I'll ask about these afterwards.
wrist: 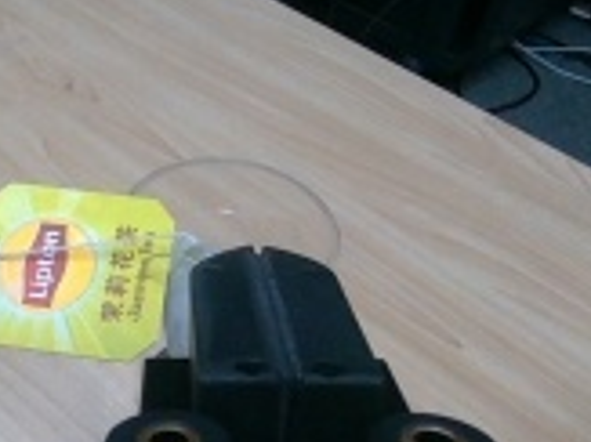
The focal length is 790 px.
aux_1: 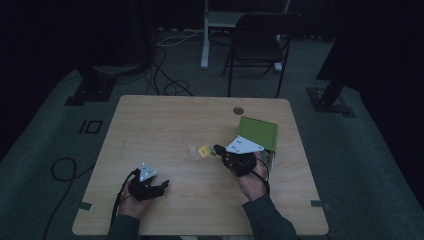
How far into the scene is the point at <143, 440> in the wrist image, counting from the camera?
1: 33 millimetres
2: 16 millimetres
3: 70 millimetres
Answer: 3
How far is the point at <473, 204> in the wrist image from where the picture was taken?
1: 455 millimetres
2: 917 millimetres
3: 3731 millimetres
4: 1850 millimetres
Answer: 1
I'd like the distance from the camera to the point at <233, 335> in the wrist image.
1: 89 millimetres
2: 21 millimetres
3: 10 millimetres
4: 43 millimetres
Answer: 1
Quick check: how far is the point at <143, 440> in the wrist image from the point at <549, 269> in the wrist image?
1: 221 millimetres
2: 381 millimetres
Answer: 2
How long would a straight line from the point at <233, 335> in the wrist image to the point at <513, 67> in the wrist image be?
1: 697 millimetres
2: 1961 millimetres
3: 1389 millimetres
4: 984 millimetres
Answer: 2
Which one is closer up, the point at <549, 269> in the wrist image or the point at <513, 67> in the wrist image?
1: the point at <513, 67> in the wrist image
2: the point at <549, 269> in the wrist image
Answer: 2
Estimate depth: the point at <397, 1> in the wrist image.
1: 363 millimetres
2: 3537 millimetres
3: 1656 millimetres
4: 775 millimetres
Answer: 3
